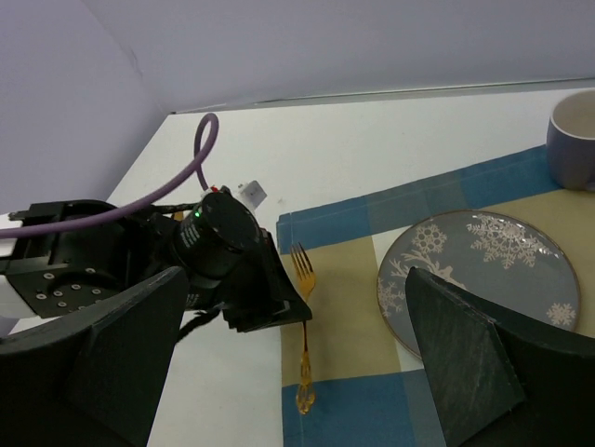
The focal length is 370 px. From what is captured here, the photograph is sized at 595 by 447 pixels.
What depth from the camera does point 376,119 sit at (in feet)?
2.22

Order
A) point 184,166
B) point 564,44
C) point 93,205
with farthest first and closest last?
point 184,166 > point 564,44 > point 93,205

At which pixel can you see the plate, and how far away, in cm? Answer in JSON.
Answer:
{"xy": [483, 270], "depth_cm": 43.8}

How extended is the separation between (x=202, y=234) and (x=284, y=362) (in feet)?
0.90

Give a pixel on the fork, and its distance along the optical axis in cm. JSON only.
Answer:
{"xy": [304, 358], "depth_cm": 44.8}

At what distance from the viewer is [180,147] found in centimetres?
87.2

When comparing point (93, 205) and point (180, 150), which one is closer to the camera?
point (93, 205)

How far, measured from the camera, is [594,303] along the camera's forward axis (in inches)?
14.93

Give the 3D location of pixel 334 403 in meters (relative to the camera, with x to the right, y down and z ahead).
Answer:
(0.046, 0.207, 0.417)

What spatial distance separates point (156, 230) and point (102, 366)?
209 mm

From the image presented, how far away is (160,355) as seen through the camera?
0.12 m

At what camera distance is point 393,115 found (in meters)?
0.67

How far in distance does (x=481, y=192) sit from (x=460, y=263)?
0.386 ft

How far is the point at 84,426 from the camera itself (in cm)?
8.0

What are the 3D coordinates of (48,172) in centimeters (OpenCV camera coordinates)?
(-53.2, -10.7, 78.5)

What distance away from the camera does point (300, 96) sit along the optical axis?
82.7 centimetres

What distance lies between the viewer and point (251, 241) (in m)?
0.28

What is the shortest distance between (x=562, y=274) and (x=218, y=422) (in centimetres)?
44.0

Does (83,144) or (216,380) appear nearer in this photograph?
(216,380)
